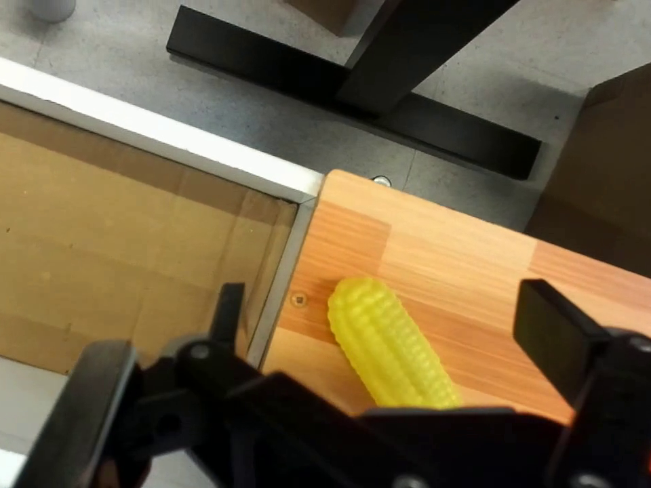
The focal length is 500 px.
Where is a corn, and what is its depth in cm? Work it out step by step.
Position in the image: (394, 360)
Edge pixels: (356, 372), (419, 330)
Span in the image = sqrt((419 - 356)^2 + (372 - 330)^2) = 76 px
True span: about 3.2 cm
Depth = focal length * true span / span in the image = 500 * 3.2 / 76 = 21.1 cm
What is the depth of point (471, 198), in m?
0.843
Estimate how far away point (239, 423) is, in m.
0.092
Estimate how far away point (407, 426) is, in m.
0.089
